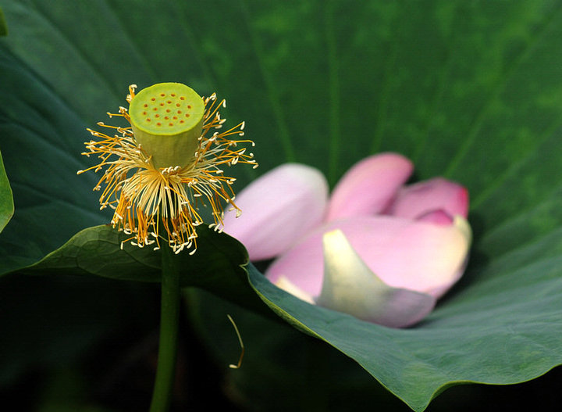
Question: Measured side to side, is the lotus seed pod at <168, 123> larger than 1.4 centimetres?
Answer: yes

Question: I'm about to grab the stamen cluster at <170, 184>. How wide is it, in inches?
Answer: I'd say 3.0 inches.

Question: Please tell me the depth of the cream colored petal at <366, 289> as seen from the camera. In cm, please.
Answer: 49.4 centimetres from the camera.

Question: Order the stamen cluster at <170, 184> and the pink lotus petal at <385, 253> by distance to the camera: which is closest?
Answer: The stamen cluster, I think.

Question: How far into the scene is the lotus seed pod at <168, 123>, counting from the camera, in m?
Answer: Roughly 0.392 metres.

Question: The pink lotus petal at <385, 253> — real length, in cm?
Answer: 11.4 centimetres or so.

